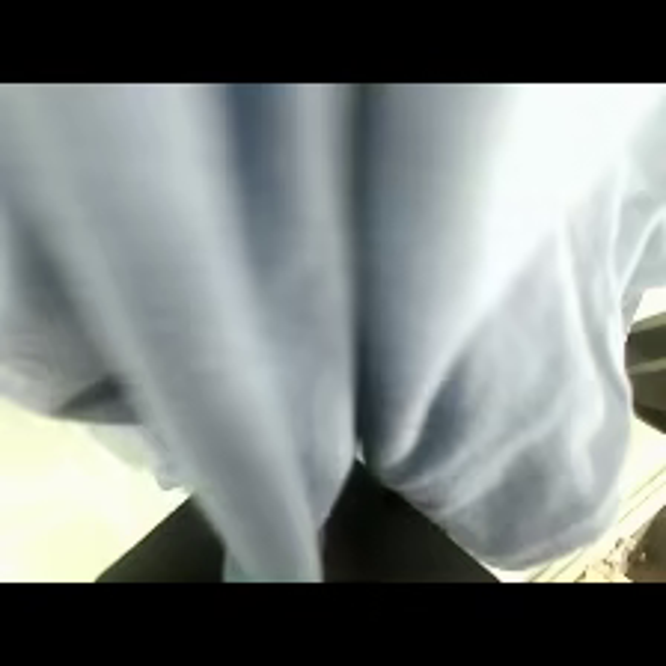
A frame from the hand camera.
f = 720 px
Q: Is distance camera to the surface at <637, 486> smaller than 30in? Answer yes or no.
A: yes
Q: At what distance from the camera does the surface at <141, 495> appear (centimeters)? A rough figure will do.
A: 21
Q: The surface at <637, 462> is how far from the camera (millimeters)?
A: 507
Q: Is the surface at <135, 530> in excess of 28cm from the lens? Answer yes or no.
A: no
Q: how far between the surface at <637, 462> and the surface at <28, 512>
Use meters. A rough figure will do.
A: 0.45
